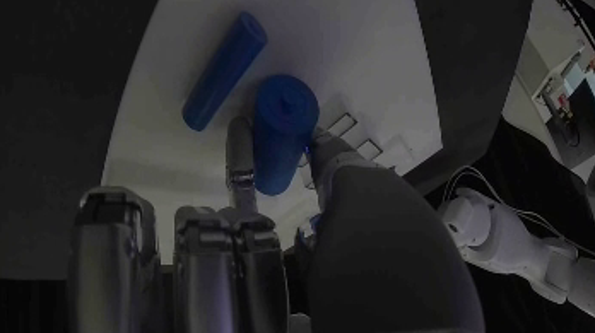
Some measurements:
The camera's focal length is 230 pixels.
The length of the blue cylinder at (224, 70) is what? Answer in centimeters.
5.0 cm
